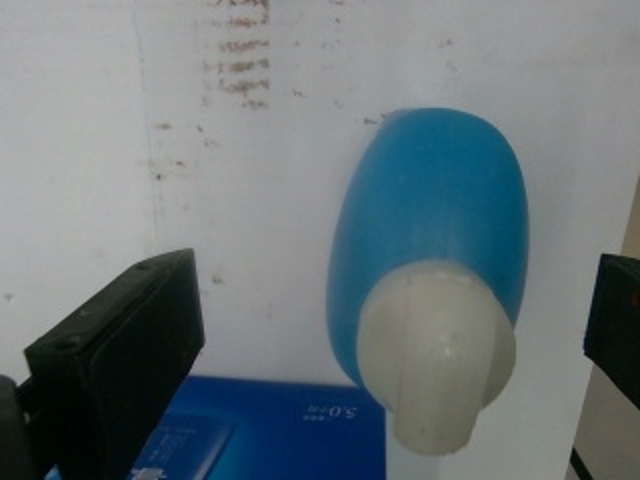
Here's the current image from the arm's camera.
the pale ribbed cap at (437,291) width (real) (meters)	0.032
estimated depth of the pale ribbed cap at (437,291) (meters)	0.088
